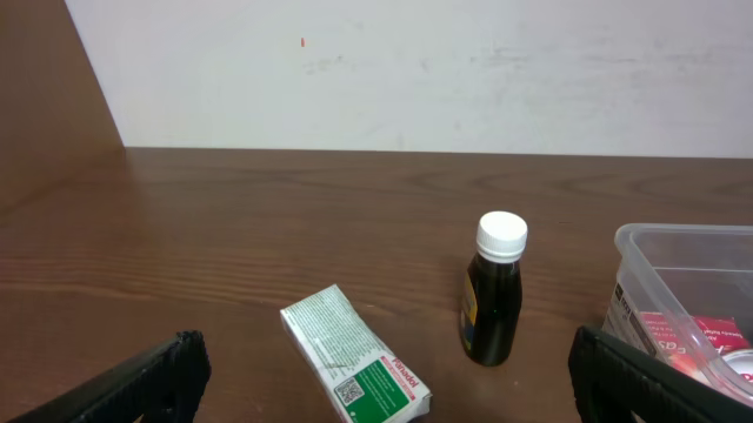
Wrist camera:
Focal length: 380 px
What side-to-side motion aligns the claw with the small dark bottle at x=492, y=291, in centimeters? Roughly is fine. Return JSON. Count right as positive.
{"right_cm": 7}
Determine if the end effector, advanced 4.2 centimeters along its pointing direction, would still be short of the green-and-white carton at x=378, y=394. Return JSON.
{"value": true}
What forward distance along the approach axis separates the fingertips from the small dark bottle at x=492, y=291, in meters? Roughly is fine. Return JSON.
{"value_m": 0.13}
